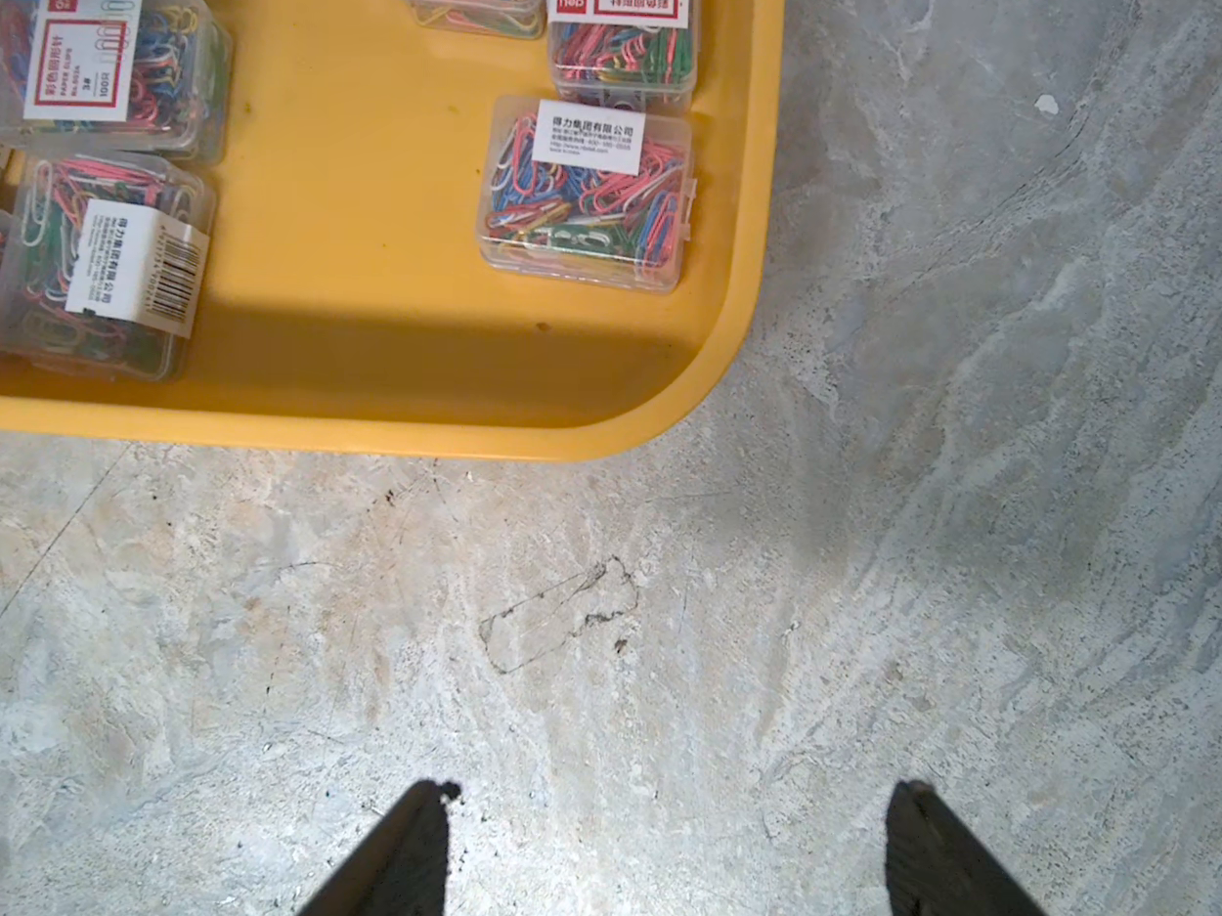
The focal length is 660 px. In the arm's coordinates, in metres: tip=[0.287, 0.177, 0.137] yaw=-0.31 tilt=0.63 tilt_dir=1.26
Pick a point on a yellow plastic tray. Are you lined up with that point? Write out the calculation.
Yellow plastic tray: pixel (364, 342)
Going straight down, the gripper lands at: (661, 673)
Error right in the image ≈ -0.109 m
Error up in the image ≈ 0.109 m
Image right, in the arm's axes = (cos(yaw), sin(yaw)) = (cos(-0.31), sin(-0.31)) = (0.952, -0.305)
Image up, in the arm's axes = (-sin(yaw), cos(yaw)) = (0.305, 0.952)
Move = error right × image right + error up × image up = -0.109 × (0.952, -0.305) + 0.109 × (0.305, 0.952) = (-0.071, 0.137) m
New position = tip + move = (0.287, 0.177) + (-0.071, 0.137) = (0.216, 0.314) m
Length of the move = √((-0.071)² + 0.137²) = 0.154 m
Lined up (within 0.02 m)? 0.154 ≥ 0.02, so no
